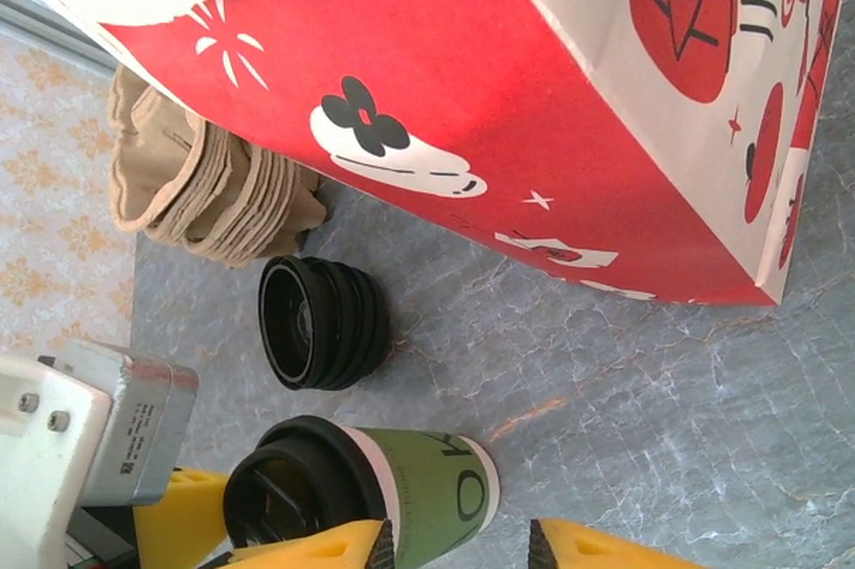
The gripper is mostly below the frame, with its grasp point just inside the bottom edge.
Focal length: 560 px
The up/down move of the end effector in its own frame that lines it up with the red paper bag @ (566, 128) is 2.5 in up.
The left-right offset of the red paper bag @ (566, 128) with respect to the end effector is 0.7 in right.
